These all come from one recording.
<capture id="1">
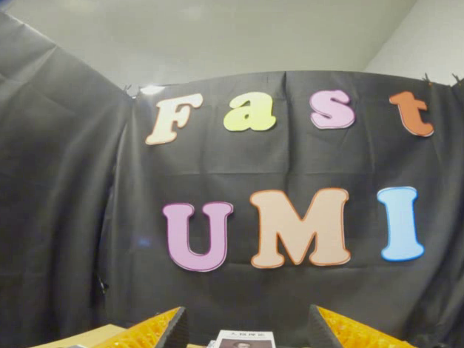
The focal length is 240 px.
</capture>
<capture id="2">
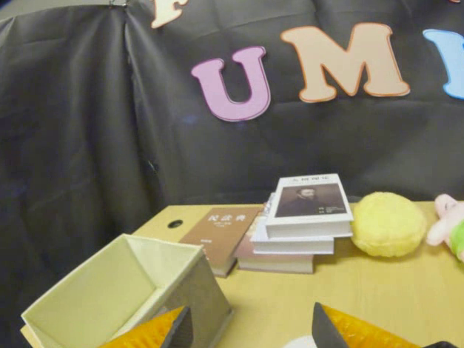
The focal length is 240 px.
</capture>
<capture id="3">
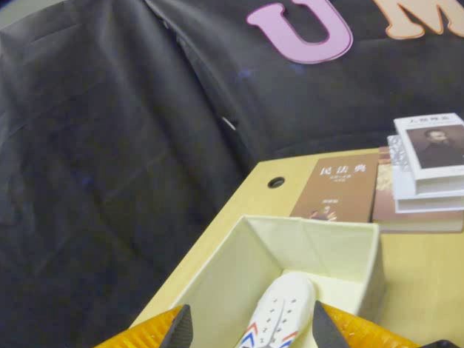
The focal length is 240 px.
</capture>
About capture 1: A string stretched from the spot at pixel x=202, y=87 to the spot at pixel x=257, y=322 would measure 133 cm.
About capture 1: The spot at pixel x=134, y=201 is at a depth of 108 cm.
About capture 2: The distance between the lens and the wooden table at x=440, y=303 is 22 cm.
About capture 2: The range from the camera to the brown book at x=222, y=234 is 58 cm.
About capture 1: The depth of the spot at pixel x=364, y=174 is 83 cm.
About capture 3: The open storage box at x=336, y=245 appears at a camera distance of 26 cm.
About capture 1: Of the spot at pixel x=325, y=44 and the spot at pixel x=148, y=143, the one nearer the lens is the spot at pixel x=148, y=143.
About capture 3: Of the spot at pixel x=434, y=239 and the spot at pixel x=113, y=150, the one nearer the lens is the spot at pixel x=434, y=239.
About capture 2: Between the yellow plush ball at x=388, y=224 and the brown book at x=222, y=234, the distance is 38 cm.
